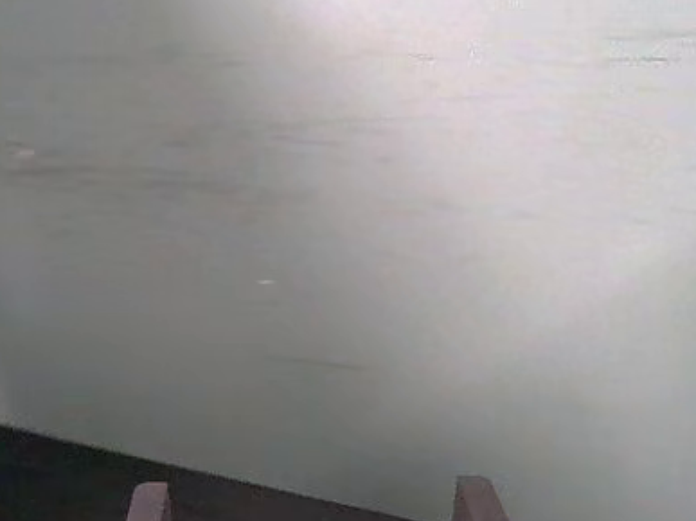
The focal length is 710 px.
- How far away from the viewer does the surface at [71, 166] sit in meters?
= 0.808
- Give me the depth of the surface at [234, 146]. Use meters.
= 0.736
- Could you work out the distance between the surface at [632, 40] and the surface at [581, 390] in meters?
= 0.319
